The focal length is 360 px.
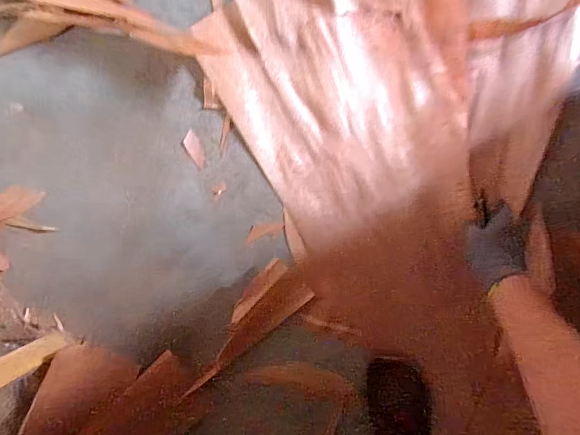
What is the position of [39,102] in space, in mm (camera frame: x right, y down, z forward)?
(-421, -194, 609)

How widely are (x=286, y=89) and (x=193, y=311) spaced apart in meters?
0.407

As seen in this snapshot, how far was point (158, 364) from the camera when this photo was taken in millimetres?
665

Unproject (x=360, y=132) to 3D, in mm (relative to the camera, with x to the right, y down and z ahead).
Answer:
(108, -131, 558)

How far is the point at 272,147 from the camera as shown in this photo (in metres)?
0.579

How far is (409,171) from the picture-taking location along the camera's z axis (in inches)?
21.84

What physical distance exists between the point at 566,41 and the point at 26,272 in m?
0.936

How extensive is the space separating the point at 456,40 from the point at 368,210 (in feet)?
0.909

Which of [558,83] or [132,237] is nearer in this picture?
[558,83]

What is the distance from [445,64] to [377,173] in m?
0.185

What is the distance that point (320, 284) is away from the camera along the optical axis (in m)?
0.603

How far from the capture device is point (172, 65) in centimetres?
56.3

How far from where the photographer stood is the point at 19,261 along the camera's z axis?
2.093 feet

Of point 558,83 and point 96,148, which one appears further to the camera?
point 96,148

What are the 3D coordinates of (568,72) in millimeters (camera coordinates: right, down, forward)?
(403, -210, 524)

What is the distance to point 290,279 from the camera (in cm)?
60.2

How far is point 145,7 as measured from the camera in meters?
0.553

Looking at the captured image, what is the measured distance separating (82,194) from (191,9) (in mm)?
351

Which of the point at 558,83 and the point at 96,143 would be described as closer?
the point at 558,83

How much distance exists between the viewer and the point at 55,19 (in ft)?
1.819

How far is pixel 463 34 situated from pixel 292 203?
352mm
